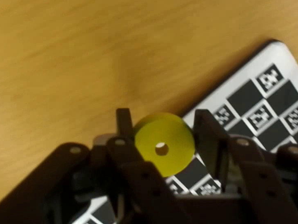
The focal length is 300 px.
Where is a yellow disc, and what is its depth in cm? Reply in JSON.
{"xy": [163, 163], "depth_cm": 15.9}
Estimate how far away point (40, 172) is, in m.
0.10
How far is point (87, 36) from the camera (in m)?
0.18
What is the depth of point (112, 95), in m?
0.20
